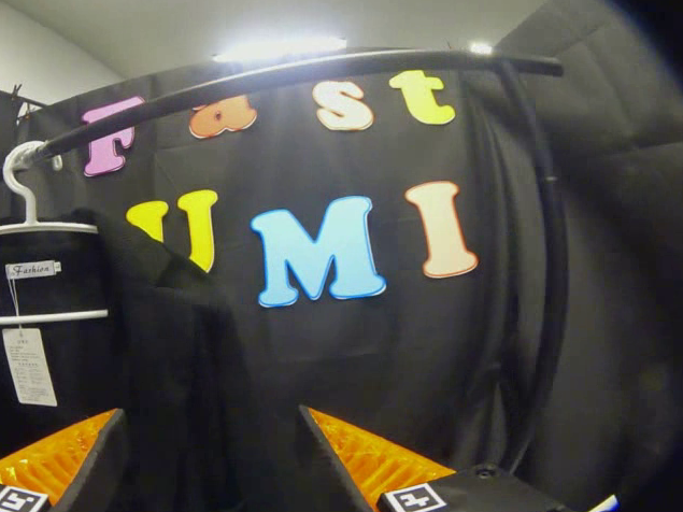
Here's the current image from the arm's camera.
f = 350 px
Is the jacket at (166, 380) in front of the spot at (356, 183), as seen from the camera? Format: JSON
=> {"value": true}
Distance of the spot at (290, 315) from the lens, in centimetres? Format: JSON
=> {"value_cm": 94.6}
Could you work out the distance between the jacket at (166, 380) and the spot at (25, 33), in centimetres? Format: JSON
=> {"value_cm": 278.9}
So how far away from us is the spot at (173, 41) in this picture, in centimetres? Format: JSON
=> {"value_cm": 199.2}
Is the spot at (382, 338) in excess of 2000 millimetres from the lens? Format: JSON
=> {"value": false}
